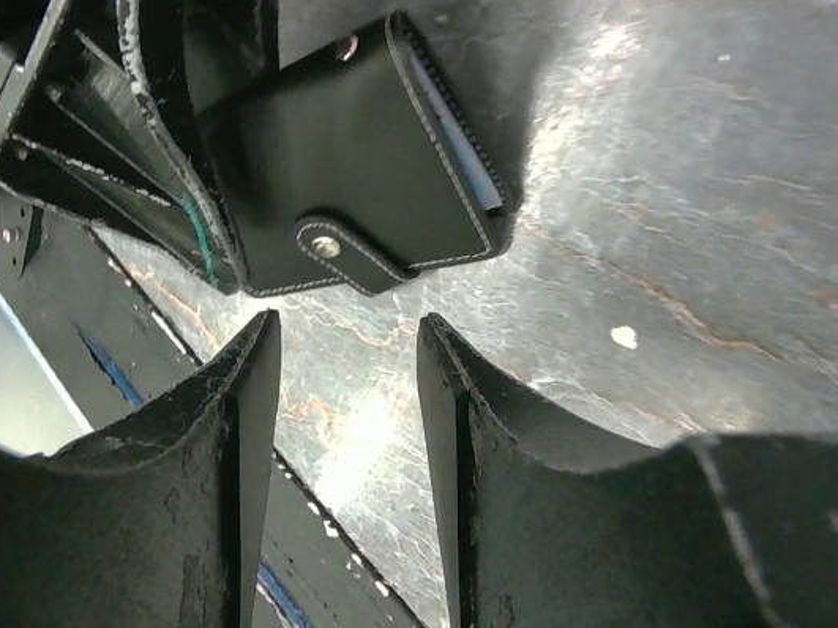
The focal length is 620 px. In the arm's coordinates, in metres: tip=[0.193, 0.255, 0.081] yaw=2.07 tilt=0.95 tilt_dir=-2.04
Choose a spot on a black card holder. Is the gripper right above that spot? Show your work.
Black card holder: pixel (360, 182)
Going straight down, the gripper lands at: (482, 278)
Offset right in the image ≈ -0.023 m
Offset up in the image ≈ 0.032 m
Image right, in the arm's axes = (cos(yaw), sin(yaw)) = (cos(2.07), sin(2.07)) = (-0.479, 0.878)
Image up, in the arm's axes = (-sin(yaw), cos(yaw)) = (-0.878, -0.479)
Move = offset right × image right + offset up × image up = -0.023 × (-0.479, 0.878) + 0.032 × (-0.878, -0.479) = (-0.017, -0.036) m
Goal = tip + move = (0.193, 0.255) + (-0.017, -0.036) = (0.176, 0.219) m
Distance to move = √((-0.017)² + (-0.036)²) = 0.040 m
Lined up (within 0.02 m)? 0.040 ≥ 0.02, so no
